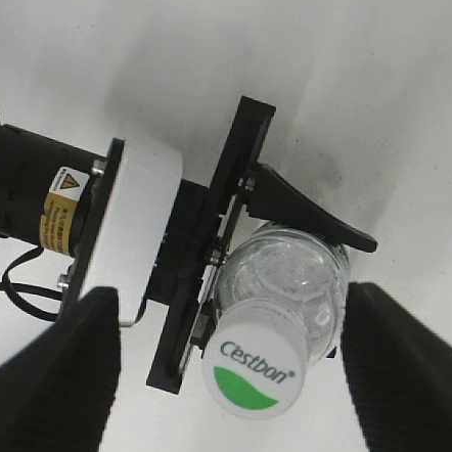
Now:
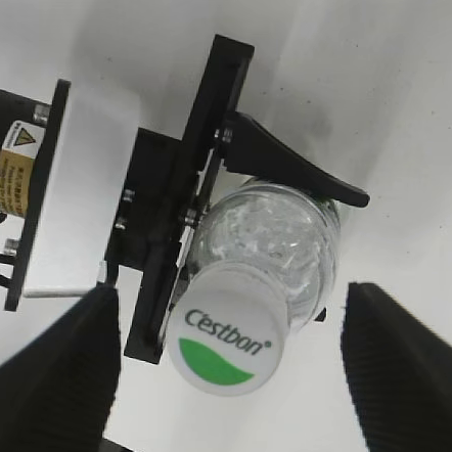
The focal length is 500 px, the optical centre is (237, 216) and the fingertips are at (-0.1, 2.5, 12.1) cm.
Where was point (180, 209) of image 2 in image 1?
[206, 249]
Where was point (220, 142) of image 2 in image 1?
[243, 190]
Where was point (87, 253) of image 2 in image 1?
[131, 288]
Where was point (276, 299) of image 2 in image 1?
[297, 334]
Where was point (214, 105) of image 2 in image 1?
[238, 157]
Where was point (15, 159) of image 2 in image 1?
[60, 200]
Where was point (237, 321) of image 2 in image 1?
[265, 353]
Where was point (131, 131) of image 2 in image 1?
[175, 183]
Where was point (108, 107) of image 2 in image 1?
[157, 163]
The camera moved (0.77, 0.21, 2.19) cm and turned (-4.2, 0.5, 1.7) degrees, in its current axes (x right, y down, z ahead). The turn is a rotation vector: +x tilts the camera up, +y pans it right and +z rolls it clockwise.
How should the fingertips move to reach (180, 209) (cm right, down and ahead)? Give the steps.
Match in image 1: (206, 249)
Lens distortion: small
With the camera's turn undone = (206, 249) rotated by (4.2, -0.5, -1.7) degrees = (202, 213)
Parallax in x = 202 - 180 = 22 px
Pixels from centre = 202 - 237 = -35 px
Depth = (focal length · move right - pixels from centre · move ahead) / parallax = (500 · 0.77 - (-35) · 2.19) / 22 = (385 - (-76.65)) / 22 = 461.65 / 22 = 21.0 cm
Right of the camera = (x - centre x) · depth / focal length = (180 - 237) · 21.0 / 500 = -2.4 cm
Down from the camera = (y - centre y) · depth / focal length = (209 - 216) · 21.0 / 500 = -0.3 cm
From the fingertips = (right, down, depth) - fingertips = (-2.4, -0.3, 21.0) - (-0.1, 2.5, 12.1) = (-2.3, -2.8, 8.9) cm
Is that point where the fingertips would close? no
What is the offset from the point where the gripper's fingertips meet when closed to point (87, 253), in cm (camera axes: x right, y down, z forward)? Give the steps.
Match in image 1: (131, 288)
Lens distortion: small
With the camera's turn undone = (131, 288) rotated by (4.2, -0.5, -1.7) degrees = (129, 254)
Parallax in x = 129 - 87 = 42 px
Pixels from centre = 129 - 237 = -108 px
Depth = (focal length · move right - pixels from centre · move ahead) / parallax = (500 · 0.77 - (-108) · 2.19) / 42 = (385 - (-236.52)) / 42 = 621.52 / 42 = 14.8 cm
Right of the camera = (x - centre x) · depth / focal length = (87 - 237) · 14.8 / 500 = -4.4 cm
Down from the camera = (y - centre y) · depth / focal length = (253 - 216) · 14.8 / 500 = 1.1 cm
From the fingertips = (right, down, depth) - fingertips = (-4.4, 1.1, 14.8) - (-0.1, 2.5, 12.1) = (-4.3, -1.4, 2.7) cm
Is that point where the fingertips would close? no
